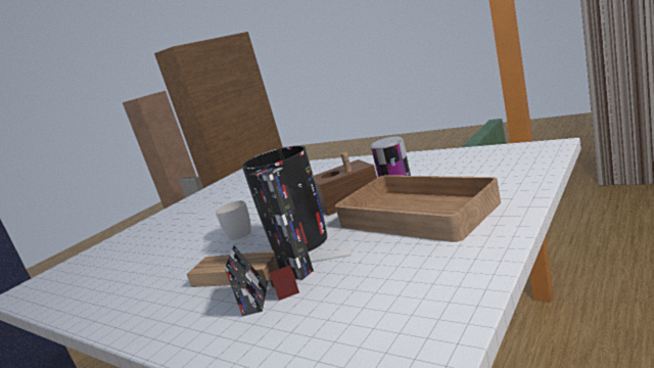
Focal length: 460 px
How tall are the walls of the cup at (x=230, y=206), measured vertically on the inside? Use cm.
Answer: 6.6 centimeters
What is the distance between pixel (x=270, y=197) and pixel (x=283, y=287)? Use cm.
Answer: 14.0 centimeters
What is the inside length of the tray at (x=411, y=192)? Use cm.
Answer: 25.7 centimeters
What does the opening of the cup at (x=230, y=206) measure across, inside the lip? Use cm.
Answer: 6.5 centimeters
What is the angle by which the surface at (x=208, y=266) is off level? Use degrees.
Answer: 0 degrees
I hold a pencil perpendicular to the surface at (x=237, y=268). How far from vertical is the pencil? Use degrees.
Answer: 69 degrees
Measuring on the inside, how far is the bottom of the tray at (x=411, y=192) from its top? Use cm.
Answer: 4.0 centimeters
